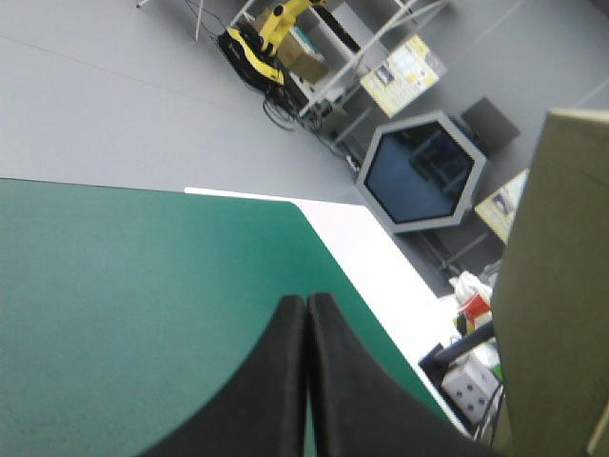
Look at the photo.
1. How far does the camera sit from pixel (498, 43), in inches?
139.2
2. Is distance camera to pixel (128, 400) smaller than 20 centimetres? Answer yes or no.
No
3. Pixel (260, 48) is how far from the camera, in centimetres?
341.4
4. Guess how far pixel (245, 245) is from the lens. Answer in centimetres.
77.4
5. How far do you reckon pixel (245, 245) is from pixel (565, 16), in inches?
139.4
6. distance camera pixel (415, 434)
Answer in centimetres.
6.2
